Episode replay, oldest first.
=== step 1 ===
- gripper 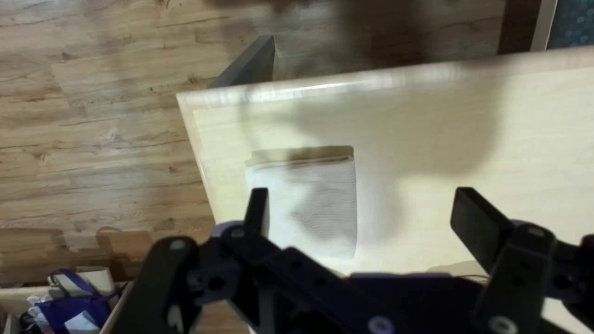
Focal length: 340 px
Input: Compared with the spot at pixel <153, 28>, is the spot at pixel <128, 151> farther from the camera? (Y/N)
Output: Y.
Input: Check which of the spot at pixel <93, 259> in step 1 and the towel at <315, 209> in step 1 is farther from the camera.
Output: The spot at pixel <93, 259> in step 1.
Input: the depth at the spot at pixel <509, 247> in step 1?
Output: 0.3 feet.
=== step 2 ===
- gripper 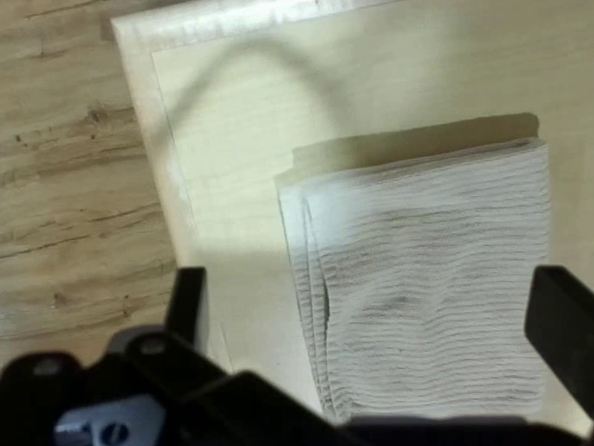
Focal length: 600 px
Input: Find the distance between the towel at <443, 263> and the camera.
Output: 1.5 feet.
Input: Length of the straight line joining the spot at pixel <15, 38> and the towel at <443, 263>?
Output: 3.3 feet.
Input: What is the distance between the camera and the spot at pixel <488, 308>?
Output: 1.5 feet.
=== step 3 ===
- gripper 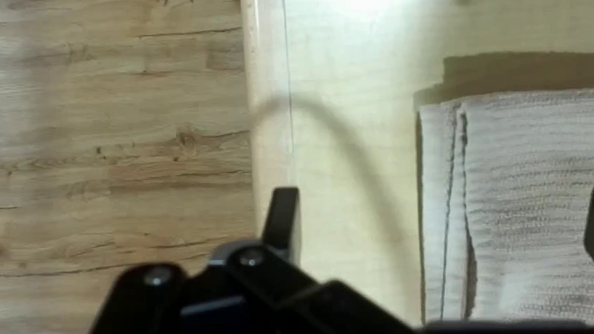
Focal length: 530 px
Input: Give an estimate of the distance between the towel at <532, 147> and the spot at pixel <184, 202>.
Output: 2.9 feet.
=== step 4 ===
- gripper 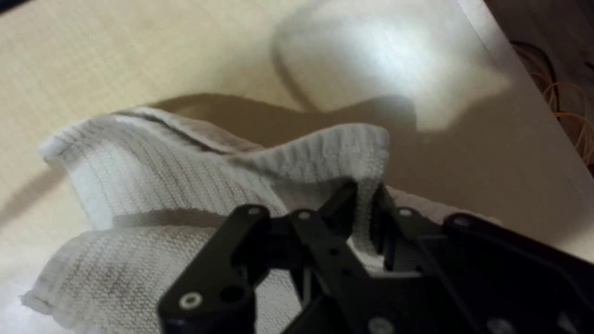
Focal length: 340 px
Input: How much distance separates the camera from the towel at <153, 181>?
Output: 0.6 feet.
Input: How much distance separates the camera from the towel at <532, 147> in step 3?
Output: 0.9 feet.
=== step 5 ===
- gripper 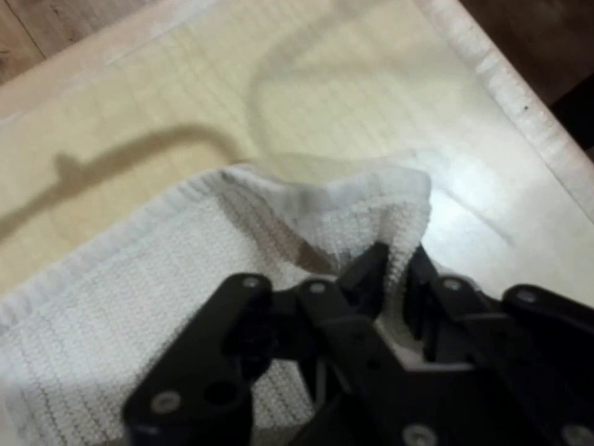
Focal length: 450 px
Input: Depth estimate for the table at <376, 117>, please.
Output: 0.6 feet.
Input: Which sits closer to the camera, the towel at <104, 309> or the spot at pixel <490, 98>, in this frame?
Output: The towel at <104, 309>.
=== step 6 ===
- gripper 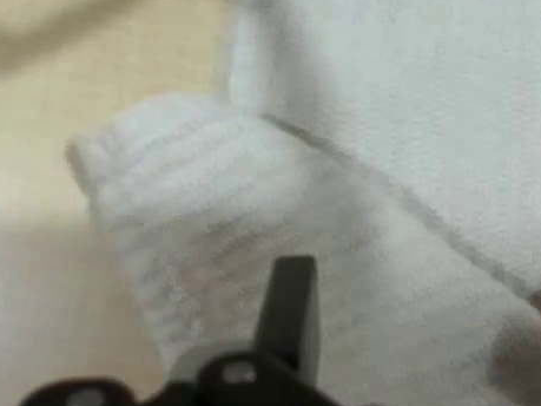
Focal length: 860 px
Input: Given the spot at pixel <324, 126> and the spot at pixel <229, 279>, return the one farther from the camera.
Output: The spot at pixel <324, 126>.
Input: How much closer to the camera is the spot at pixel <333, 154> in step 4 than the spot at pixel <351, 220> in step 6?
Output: 0.2 feet.
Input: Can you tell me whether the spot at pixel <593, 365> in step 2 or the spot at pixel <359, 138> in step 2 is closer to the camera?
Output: The spot at pixel <593, 365> in step 2.
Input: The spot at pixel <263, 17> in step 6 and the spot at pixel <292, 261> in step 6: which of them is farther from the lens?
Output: The spot at pixel <263, 17> in step 6.
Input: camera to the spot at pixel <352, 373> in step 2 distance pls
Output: 1.6 feet.
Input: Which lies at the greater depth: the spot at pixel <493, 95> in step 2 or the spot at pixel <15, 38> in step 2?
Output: The spot at pixel <15, 38> in step 2.
